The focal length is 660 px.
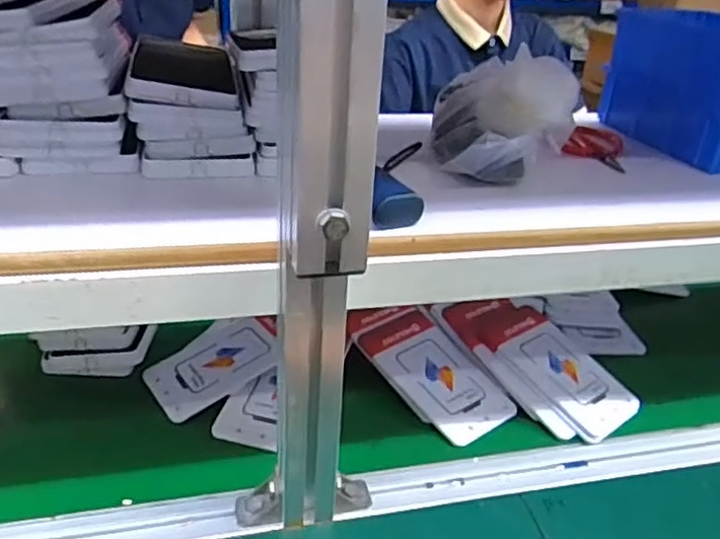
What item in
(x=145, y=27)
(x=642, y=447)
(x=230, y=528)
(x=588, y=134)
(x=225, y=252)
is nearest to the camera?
(x=225, y=252)

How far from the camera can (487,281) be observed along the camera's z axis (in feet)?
1.567

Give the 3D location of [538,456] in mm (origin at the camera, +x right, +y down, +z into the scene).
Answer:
(165, 172, 602)

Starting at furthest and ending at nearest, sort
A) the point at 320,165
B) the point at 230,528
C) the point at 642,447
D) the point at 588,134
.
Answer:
1. the point at 588,134
2. the point at 642,447
3. the point at 230,528
4. the point at 320,165

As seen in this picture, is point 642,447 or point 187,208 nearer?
point 187,208

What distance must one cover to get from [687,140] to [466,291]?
314mm

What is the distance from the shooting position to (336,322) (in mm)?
425

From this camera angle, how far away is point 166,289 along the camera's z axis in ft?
1.401

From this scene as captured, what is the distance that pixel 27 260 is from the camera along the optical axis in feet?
1.314

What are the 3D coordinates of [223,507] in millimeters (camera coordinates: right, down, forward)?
(-107, 187, 515)

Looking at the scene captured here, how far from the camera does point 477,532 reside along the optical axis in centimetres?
51.9

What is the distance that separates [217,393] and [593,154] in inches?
16.98

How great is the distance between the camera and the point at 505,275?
48.4 cm

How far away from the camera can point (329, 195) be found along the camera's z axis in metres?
0.337

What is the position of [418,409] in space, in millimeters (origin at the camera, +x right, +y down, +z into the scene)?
(56, 135, 628)

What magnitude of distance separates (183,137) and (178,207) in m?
0.060

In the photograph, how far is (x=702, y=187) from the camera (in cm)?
58.6

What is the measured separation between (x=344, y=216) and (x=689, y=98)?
17.92 inches

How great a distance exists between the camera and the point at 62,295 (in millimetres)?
411

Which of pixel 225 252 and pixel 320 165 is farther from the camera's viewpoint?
pixel 225 252

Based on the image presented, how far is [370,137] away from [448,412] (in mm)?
370

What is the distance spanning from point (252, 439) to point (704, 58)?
54.7 centimetres

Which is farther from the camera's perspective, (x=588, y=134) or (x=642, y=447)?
(x=588, y=134)
